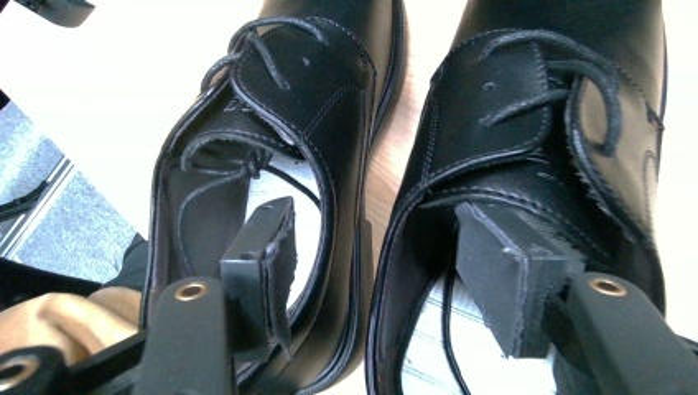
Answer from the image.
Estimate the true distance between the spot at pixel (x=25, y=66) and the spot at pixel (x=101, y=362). 41.0 centimetres
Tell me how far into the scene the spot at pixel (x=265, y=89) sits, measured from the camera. 13.5 centimetres
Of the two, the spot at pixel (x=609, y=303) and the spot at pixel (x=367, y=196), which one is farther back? the spot at pixel (x=367, y=196)
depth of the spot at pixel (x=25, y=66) 33.9 centimetres
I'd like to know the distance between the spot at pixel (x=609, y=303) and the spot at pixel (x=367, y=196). 15.4 centimetres
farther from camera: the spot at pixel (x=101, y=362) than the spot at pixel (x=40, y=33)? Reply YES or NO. NO
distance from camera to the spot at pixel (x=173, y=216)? 15.1 centimetres
